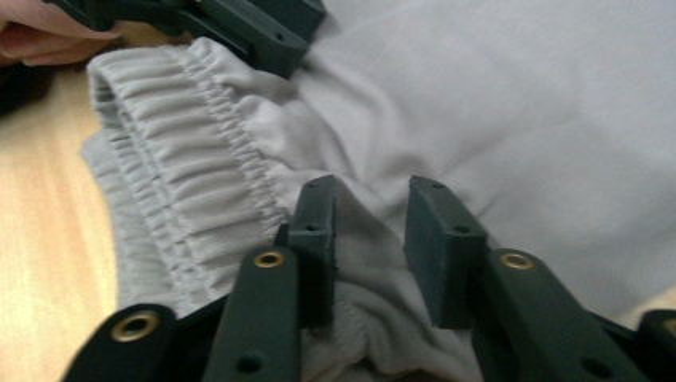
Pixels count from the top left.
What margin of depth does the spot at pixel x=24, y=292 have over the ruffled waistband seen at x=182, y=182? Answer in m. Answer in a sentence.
I'd say 0.045 meters.
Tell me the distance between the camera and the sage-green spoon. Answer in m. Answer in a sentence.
I can't see the sage-green spoon here.
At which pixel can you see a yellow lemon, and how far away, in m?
The camera can't see the yellow lemon from here.
